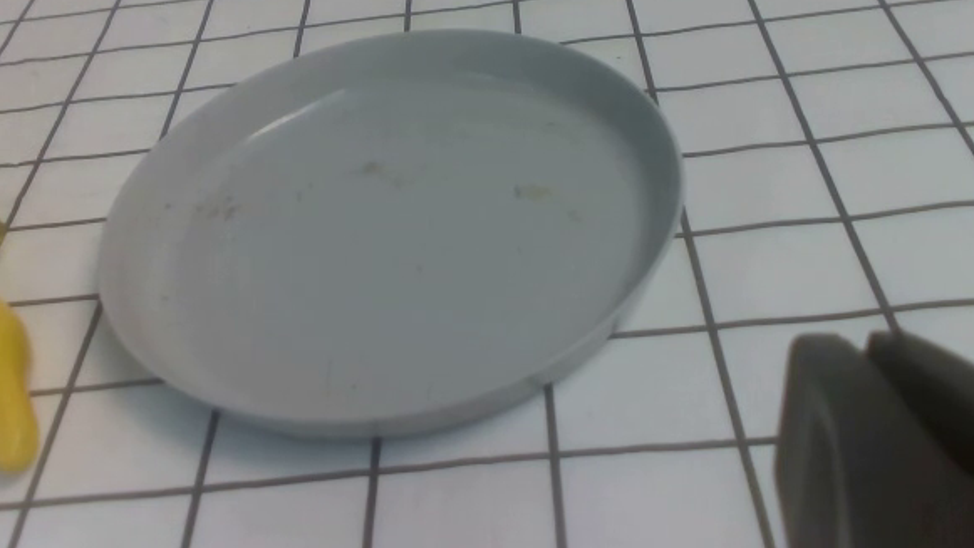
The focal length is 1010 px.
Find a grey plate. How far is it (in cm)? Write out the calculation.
Pixel: (398, 222)
Opposite edges: (103, 233), (673, 233)
Span in pixels = 673 − 103 = 570 px
True span ≈ 19.6 cm
Distance from the camera = focal length × true span ÷ span in pixels = 1010 × 19.6 ÷ 570 = 34.7 cm
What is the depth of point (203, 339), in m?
0.336
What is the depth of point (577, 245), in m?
0.346
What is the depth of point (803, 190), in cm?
36.2
